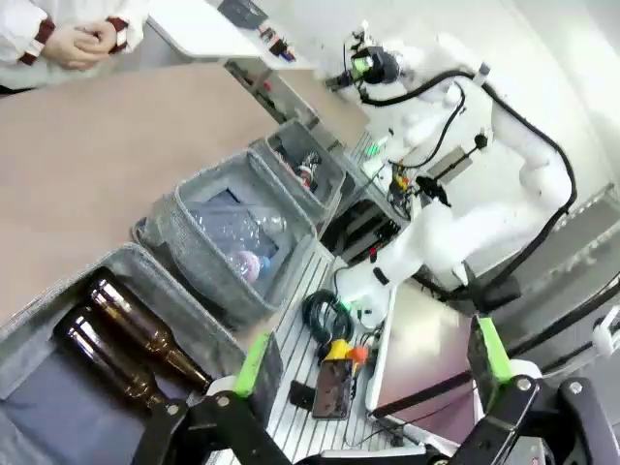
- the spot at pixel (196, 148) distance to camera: 691 mm
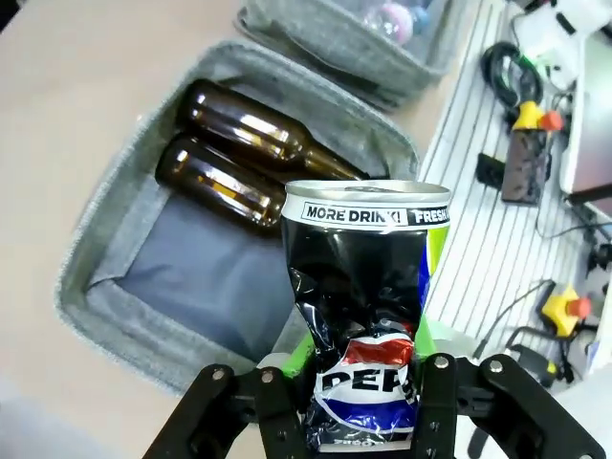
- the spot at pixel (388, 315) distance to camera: 100 mm
